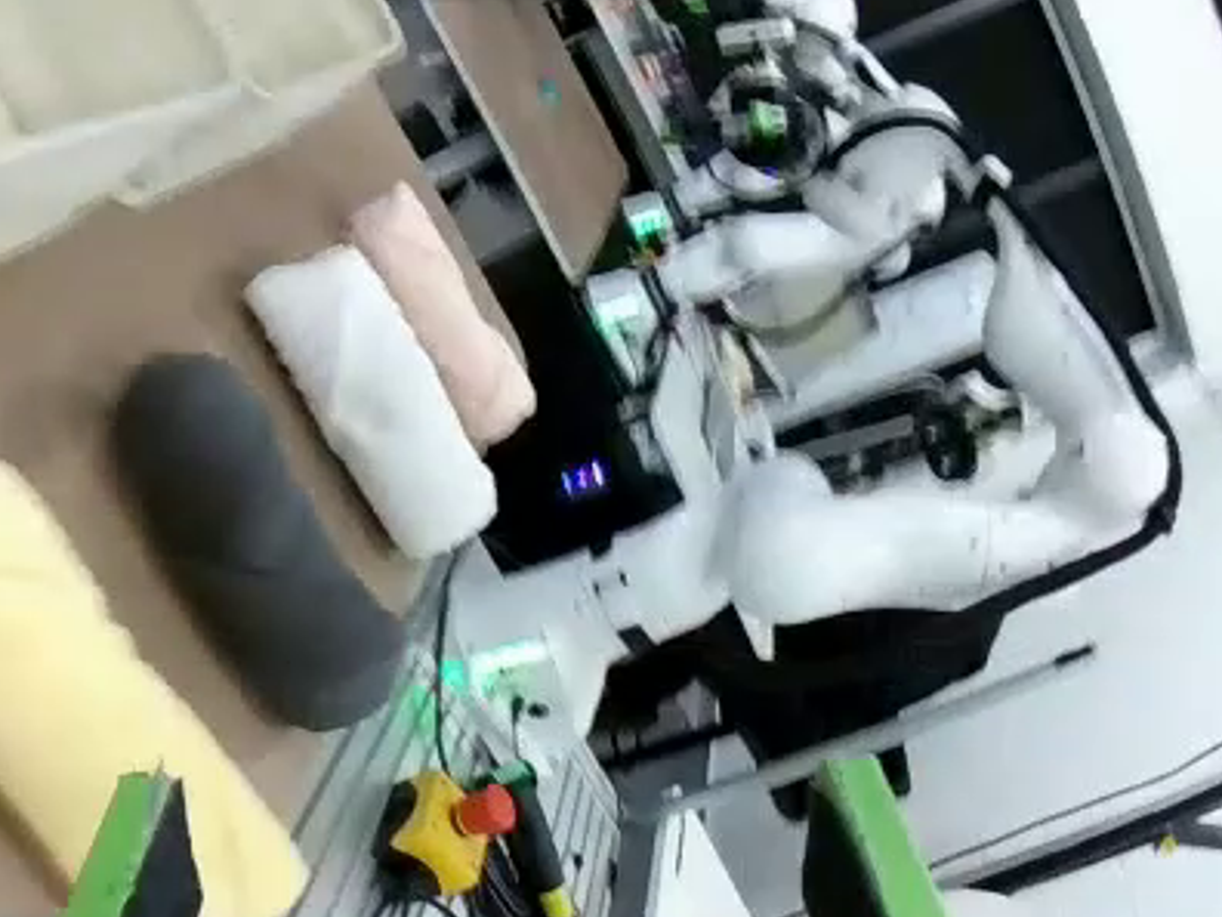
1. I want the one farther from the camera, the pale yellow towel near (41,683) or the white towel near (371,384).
The white towel
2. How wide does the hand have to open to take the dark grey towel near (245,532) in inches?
3.3 inches
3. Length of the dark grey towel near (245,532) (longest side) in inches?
8.3 inches
